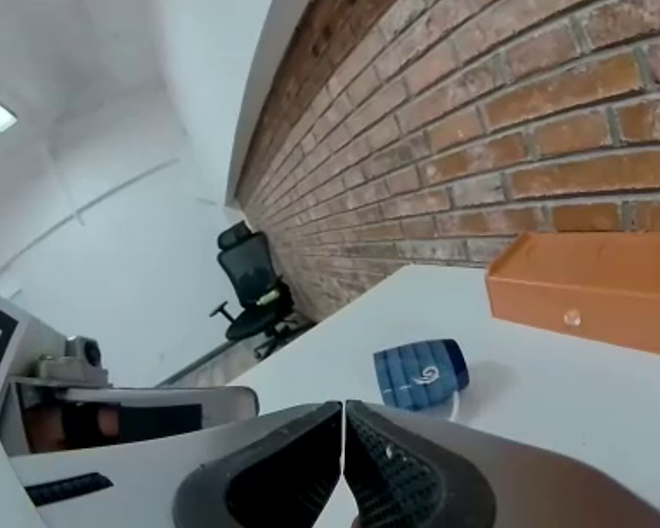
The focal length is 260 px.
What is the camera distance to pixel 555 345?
0.24 meters

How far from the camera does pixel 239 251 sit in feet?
7.03

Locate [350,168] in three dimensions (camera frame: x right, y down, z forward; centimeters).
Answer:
(5.7, -26.9, 71.6)

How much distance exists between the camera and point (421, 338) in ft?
1.25

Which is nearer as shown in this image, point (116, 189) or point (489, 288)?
point (489, 288)

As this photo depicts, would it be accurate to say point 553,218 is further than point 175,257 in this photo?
No

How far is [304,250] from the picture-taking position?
57.89 inches

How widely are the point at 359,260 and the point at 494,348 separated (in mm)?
678

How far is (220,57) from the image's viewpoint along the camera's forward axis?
0.74 meters

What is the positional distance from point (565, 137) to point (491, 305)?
0.830 feet

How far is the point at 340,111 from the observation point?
24.65 inches

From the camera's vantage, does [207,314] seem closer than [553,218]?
No

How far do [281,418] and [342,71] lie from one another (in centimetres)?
68.7

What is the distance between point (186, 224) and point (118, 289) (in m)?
0.99

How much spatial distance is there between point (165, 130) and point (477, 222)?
10.265ft

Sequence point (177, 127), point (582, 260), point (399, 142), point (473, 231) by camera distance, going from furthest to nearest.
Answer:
1. point (177, 127)
2. point (399, 142)
3. point (473, 231)
4. point (582, 260)

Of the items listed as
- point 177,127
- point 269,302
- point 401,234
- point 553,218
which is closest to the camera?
point 553,218

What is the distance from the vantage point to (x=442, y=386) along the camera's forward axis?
0.23 metres

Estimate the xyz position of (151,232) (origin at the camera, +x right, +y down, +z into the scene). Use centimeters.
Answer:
(-182.8, -33.1, 240.7)

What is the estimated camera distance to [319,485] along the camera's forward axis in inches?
3.04

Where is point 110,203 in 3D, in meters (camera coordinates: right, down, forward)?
(-2.259, -0.639, 2.236)

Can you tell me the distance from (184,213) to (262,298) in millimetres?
1315

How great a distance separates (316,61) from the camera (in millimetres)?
594
